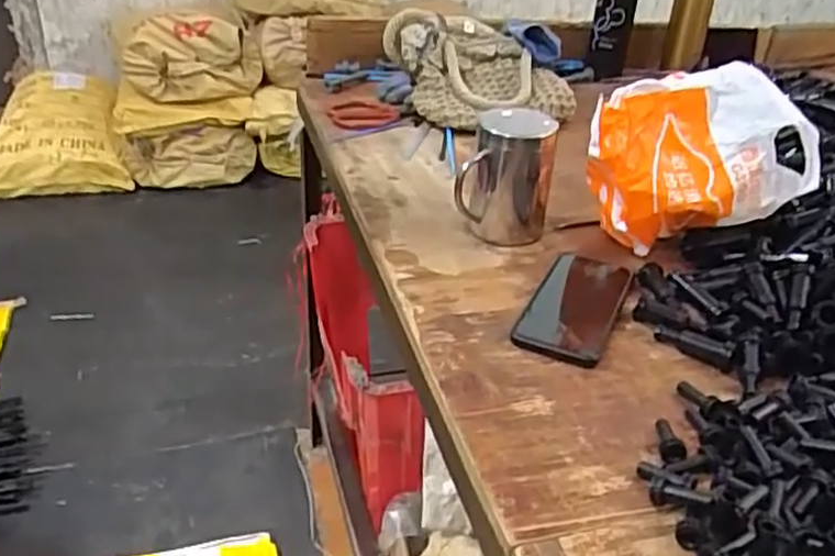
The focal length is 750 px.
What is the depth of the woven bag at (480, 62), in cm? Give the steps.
Edge pixels: (391, 61), (572, 89)
Physical size: about 26.0 cm
Apparent size = sqrt((572 - 391)^2 + (89 - 61)^2) = 183 px
Depth = focal length * physical size / apparent size = 750 * 26.0 / 183 = 106.6 cm
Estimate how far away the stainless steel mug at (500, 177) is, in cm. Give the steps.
Edge pixels: (507, 107), (507, 247)
Physical size: about 14.0 cm
Apparent size = 247 - 107 = 140 px
Depth = focal length * physical size / apparent size = 750 * 14.0 / 140 = 75.0 cm
